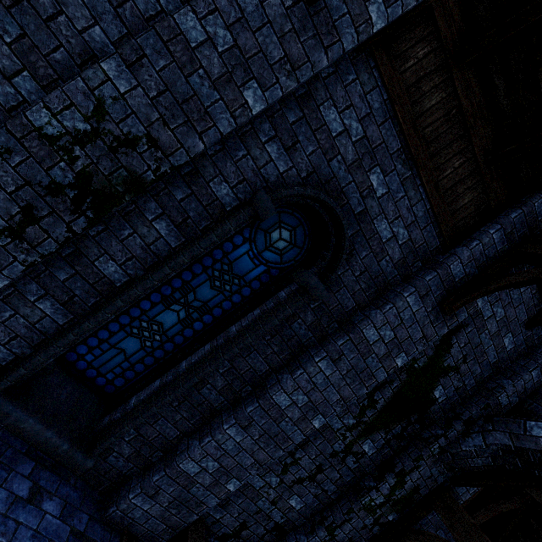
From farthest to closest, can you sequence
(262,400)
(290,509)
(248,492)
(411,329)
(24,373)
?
(290,509)
(248,492)
(411,329)
(262,400)
(24,373)

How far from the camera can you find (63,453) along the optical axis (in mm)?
3082

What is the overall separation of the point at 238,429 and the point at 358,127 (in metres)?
4.09

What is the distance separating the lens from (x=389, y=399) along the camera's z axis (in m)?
4.49

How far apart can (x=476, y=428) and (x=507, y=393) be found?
32.8 inches

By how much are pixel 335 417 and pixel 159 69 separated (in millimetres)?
4978

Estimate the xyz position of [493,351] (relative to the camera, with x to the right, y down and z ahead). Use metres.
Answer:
(3.92, 1.41, 4.77)

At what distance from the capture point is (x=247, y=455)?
12.3ft

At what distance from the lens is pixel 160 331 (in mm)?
3752

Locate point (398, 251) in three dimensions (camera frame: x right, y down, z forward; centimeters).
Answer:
(178, -27, 378)

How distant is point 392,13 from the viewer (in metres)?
2.71

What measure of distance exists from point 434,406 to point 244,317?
385 centimetres

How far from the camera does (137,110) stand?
242cm

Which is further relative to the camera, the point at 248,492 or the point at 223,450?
the point at 248,492

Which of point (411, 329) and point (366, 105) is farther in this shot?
point (411, 329)

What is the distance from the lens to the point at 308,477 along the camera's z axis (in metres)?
4.54

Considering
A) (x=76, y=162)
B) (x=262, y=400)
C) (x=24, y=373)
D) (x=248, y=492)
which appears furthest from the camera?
(x=248, y=492)

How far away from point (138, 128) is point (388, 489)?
251 inches

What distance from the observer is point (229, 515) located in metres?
4.35

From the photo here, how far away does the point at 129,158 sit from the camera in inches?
98.7

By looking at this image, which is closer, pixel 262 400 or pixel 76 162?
pixel 76 162

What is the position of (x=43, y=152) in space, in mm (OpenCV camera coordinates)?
(-1970, -1023, 2348)

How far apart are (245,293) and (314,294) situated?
108cm
